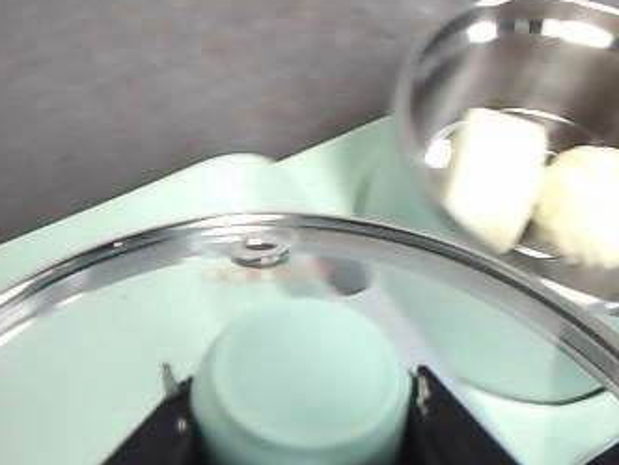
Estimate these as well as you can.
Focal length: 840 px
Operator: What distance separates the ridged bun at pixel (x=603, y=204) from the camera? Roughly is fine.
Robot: I'd estimate 14 inches.
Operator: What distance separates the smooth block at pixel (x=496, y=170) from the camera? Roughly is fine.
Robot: I'd estimate 14 inches.
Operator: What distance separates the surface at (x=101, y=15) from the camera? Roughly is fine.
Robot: I'd estimate 21 inches.
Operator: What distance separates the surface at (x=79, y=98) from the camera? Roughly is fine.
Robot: I'd estimate 19 inches.
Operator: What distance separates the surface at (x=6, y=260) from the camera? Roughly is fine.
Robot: I'd estimate 13 inches.
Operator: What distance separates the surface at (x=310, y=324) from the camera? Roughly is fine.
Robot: I'd estimate 4 inches.
